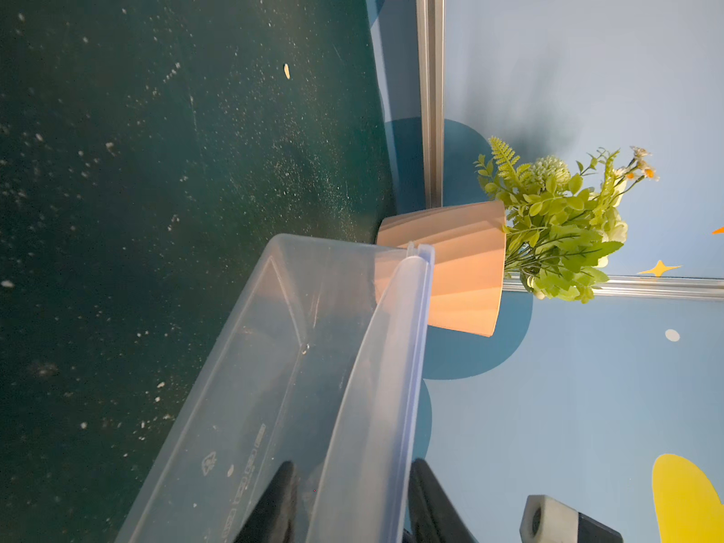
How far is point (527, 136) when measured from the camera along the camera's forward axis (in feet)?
1.48

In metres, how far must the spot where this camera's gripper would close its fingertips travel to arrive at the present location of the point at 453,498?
0.62

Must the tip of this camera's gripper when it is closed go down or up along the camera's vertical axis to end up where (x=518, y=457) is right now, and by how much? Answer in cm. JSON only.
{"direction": "down", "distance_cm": 28.4}

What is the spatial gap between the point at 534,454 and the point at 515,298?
0.31 meters

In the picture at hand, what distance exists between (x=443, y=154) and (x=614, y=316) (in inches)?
21.27

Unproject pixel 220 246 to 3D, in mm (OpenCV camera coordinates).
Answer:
(-74, -12, 156)

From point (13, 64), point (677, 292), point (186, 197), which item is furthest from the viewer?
point (677, 292)

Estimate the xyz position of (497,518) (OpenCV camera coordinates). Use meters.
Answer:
(0.249, 0.426, 0.540)

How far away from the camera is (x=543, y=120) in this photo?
0.43 metres

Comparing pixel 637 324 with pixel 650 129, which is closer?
pixel 650 129

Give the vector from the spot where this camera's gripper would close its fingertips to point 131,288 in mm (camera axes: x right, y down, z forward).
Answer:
(-86, -50, 22)

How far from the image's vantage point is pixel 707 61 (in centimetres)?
35.6

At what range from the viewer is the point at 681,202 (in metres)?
0.50

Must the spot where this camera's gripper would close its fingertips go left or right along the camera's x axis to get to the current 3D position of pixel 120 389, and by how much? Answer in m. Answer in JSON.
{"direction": "left", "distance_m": 0.089}

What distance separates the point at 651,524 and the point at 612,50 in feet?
2.23

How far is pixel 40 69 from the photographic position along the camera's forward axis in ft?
0.29

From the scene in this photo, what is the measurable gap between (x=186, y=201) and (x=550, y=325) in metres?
0.76

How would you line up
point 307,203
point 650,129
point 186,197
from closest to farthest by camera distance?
point 186,197, point 307,203, point 650,129

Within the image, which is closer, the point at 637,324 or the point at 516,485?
the point at 516,485

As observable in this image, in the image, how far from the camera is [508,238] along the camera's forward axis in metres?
0.41

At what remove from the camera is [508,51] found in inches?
14.85

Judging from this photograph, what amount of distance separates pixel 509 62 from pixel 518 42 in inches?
0.77

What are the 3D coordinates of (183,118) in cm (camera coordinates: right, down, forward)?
(-7.7, -6.1, 13.3)

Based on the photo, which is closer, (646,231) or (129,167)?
(129,167)

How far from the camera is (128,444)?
0.11m

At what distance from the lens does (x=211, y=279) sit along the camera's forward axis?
152 mm

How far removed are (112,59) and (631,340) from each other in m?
0.87
